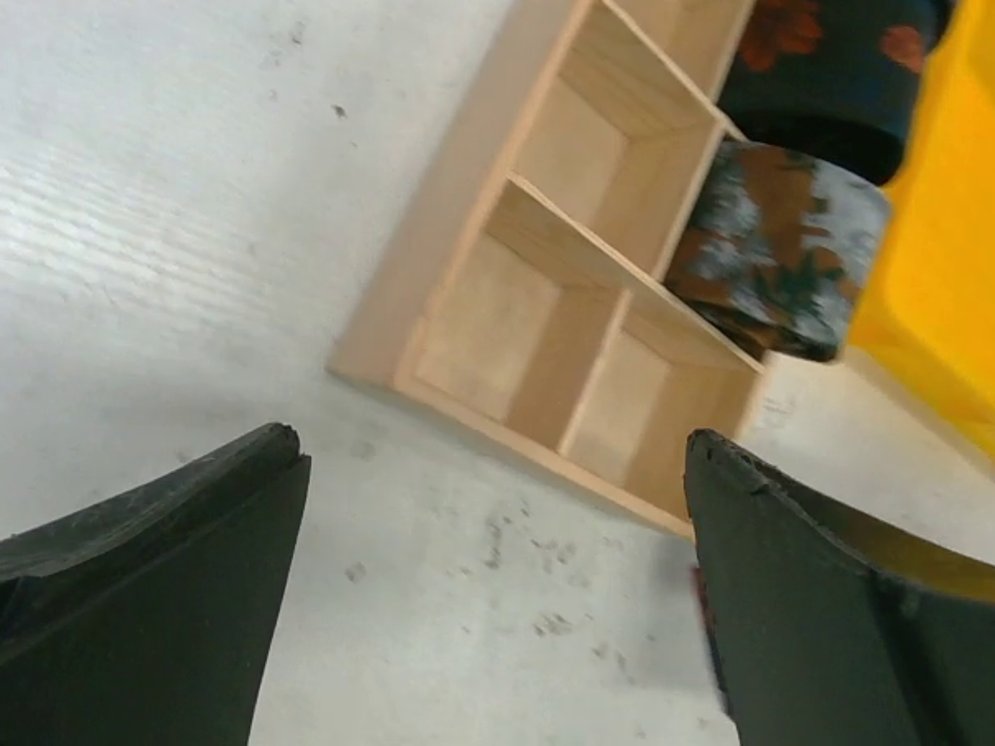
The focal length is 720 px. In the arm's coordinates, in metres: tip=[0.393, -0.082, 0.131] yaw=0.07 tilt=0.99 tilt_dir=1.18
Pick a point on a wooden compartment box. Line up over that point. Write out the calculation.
Wooden compartment box: pixel (521, 326)
Spot straight below the gripper: (307, 393)
Error right in the picture ≈ 0.088 m
Error up in the picture ≈ 0.025 m
Picture right, in the arm's axes = (cos(yaw), sin(yaw)) = (cos(0.07), sin(0.07)) = (0.998, 0.070)
Picture up, in the arm's axes = (-sin(yaw), cos(yaw)) = (-0.070, 0.998)
Move = error right × picture right + error up × picture up = 0.088 × (0.998, 0.070) + 0.025 × (-0.070, 0.998) = (0.086, 0.031) m
Target = tip + move = (0.393, -0.082) + (0.086, 0.031) = (0.479, -0.051) m
Length of the move = √(0.086² + 0.031²) = 0.091 m
Lined up before the move (within 0.02 m)? 0.091 ≥ 0.02, so no
